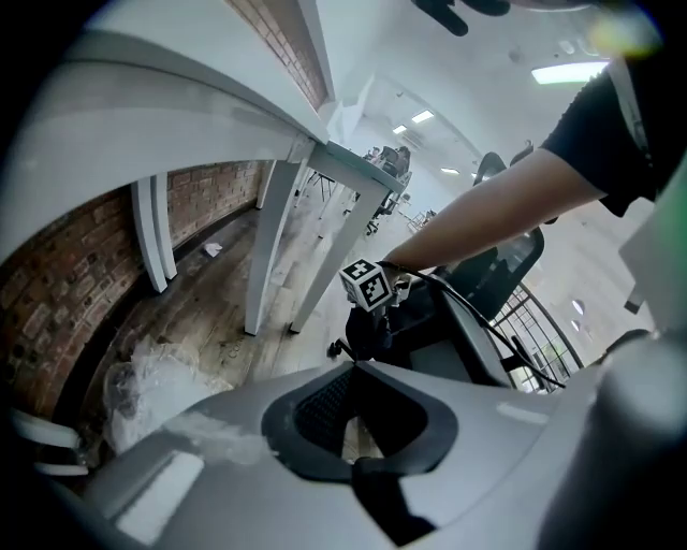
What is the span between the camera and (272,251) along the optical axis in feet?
1.260

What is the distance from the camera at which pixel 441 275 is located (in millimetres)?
455

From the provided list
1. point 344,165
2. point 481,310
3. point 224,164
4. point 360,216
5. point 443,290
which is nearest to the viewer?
point 443,290

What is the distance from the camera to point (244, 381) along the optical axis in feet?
1.622

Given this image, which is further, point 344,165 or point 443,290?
point 344,165

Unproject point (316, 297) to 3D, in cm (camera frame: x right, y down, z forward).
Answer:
(-12.8, 5.6, 60.8)

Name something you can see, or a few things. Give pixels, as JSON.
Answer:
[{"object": "chair", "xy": [505, 269]}]

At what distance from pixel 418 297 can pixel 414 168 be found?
4679mm

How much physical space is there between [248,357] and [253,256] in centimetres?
44.7

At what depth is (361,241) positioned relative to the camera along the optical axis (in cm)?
213.1

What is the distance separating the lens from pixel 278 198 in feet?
0.995

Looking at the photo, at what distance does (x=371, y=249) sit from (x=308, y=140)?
6.263 ft

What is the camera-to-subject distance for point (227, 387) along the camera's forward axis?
444mm

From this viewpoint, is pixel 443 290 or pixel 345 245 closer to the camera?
pixel 443 290

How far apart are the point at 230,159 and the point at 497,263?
2.352 ft

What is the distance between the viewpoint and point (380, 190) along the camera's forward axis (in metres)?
0.367

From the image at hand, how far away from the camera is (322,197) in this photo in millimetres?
2683

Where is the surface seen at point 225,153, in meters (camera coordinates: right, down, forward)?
(-0.094, -0.099, 0.086)
